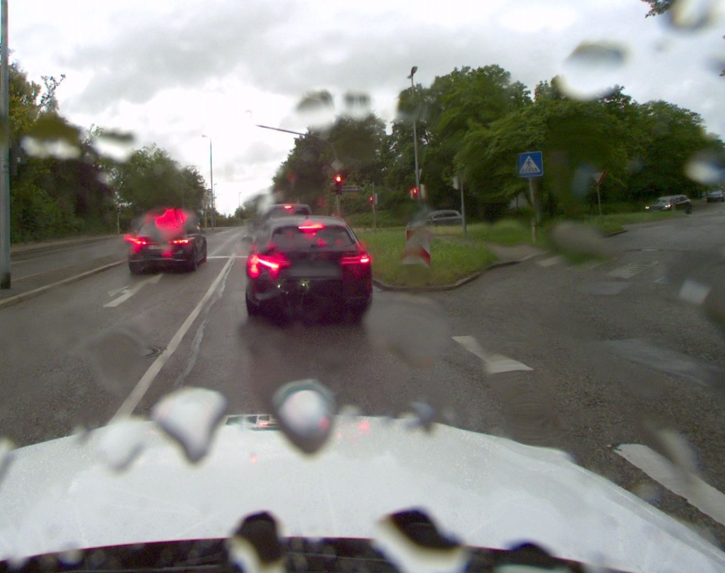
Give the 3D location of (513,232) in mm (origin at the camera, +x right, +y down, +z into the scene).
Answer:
(5828, -2283, 23076)

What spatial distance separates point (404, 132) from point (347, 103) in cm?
1074

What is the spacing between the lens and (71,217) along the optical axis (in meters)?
37.3

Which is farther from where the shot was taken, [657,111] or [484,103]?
[657,111]

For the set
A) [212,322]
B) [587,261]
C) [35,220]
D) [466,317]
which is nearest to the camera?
[212,322]

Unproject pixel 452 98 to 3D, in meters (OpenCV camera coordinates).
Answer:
(7.73, -16.61, 48.30)

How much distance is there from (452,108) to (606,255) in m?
36.9

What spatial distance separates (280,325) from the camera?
7.38m

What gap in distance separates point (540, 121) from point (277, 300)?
1762 centimetres

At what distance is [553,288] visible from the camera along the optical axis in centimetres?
1060

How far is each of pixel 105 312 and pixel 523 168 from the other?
1593 centimetres

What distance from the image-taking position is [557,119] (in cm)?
2212

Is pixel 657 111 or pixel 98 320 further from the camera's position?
pixel 657 111

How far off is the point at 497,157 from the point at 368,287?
19.2 metres

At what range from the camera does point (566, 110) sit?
21763 mm

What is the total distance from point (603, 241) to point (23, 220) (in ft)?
101

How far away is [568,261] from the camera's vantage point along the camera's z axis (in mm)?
15247

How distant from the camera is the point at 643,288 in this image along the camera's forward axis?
1062 centimetres

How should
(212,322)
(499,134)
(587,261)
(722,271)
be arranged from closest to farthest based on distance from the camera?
(212,322)
(722,271)
(587,261)
(499,134)

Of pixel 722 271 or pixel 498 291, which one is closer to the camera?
pixel 498 291

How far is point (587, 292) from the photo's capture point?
10.2m

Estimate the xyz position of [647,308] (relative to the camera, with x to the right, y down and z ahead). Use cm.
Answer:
(387, 23, 854)

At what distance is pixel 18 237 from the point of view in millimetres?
28458
